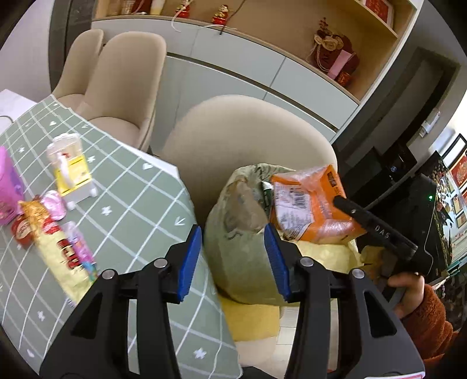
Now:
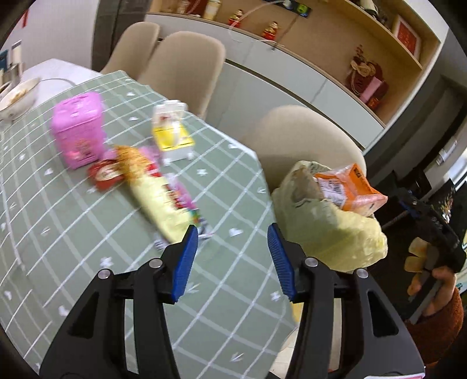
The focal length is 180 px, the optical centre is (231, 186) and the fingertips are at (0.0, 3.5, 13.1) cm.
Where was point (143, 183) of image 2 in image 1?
[41, 242]
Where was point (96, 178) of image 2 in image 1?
[16, 236]
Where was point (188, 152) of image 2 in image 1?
[91, 189]
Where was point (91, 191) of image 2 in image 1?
[19, 247]
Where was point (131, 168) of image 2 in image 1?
[32, 227]
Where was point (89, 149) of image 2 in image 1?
[8, 206]
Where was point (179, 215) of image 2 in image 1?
[74, 275]
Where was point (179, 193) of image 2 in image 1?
[79, 245]
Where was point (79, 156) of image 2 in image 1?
[3, 215]
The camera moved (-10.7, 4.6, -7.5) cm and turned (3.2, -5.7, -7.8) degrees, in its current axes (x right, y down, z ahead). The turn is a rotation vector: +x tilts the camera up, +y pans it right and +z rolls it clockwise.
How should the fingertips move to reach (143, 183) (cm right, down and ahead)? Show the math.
Match in image 1: (41, 242)
Lens distortion: too large to triangulate
Estimated depth ≈ 19.8 cm
Right of the camera ≈ -10.7 cm
Down from the camera ≈ -0.3 cm
Offset = (right, down, depth) - fingertips = (-10.7, -0.3, 19.8) - (0.0, 3.5, 13.1) = (-10.7, -3.8, 6.7) cm
If I closed now, would that point be between the fingertips? no
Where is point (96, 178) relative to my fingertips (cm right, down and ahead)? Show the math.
Match in image 1: (16, 236)
Lens distortion: too large to triangulate
Estimated depth ≈ 19.1 cm
Right of the camera ≈ -18.2 cm
Down from the camera ≈ -1.0 cm
Offset = (right, down, depth) - fingertips = (-18.2, -1.0, 19.1) - (0.0, 3.5, 13.1) = (-18.2, -4.5, 6.0) cm
If I closed now, would that point be between the fingertips? no
